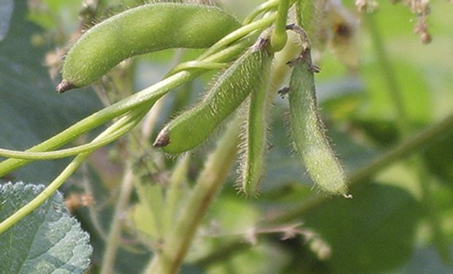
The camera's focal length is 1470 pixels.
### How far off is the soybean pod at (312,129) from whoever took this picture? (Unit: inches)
Estimated at 15.6 in.

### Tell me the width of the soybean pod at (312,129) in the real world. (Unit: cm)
0.9 cm, roughly.

